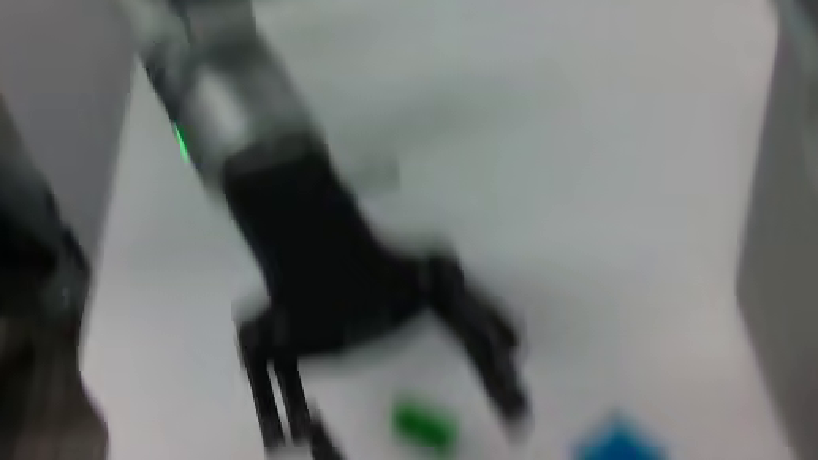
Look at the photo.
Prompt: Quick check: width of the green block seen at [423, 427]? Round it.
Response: 2 cm.

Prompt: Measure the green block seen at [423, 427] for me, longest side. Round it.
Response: 3 cm.

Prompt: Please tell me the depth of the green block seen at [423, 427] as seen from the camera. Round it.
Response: 45 cm.

